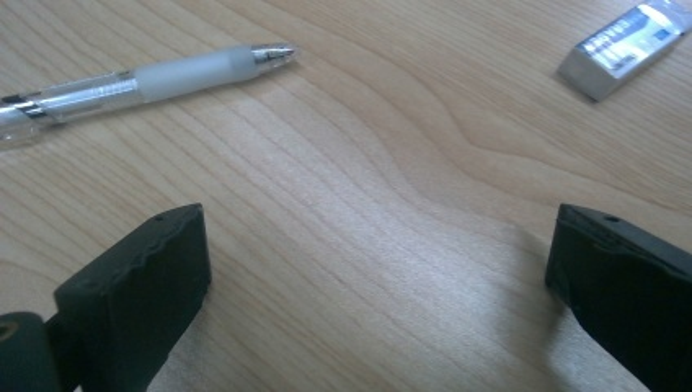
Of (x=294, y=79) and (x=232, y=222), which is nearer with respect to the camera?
(x=232, y=222)

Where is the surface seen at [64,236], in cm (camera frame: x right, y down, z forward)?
(-8.5, 1.2, 10.6)

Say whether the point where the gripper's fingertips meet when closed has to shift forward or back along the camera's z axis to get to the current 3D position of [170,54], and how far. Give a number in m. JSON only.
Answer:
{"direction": "forward", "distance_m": 0.021}

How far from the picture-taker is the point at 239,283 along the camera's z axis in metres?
0.099

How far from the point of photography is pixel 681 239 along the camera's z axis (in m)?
0.100

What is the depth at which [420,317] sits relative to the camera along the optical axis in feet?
0.310

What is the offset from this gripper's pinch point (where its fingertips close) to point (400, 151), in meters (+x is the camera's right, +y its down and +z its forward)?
(0.009, -0.021, 0.002)

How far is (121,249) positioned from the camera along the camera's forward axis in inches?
2.53

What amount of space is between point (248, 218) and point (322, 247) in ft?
0.079

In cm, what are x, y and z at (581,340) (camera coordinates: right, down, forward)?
(6.1, 3.8, 9.1)

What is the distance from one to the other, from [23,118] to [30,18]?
5.9cm

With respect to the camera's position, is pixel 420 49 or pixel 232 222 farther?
pixel 420 49

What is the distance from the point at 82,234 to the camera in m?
0.106

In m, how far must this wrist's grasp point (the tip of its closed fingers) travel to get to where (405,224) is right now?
0.012

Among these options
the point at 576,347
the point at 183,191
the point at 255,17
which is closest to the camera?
the point at 576,347

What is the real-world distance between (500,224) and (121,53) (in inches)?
5.82

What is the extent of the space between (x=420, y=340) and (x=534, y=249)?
0.137ft

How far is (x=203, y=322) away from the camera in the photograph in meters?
0.096

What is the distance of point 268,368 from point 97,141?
0.094m

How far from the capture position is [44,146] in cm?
11.9

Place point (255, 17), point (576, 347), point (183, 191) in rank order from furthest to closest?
point (255, 17) > point (183, 191) > point (576, 347)

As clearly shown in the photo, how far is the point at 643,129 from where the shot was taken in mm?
114

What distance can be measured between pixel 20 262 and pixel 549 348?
14.9cm

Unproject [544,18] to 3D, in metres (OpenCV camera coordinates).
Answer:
(0.076, -0.067, 0.134)

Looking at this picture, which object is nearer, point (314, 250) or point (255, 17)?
point (314, 250)

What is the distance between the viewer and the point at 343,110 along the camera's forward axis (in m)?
0.121

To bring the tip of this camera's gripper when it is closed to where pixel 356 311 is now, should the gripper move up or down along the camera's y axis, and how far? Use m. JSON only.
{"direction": "down", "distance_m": 0.025}
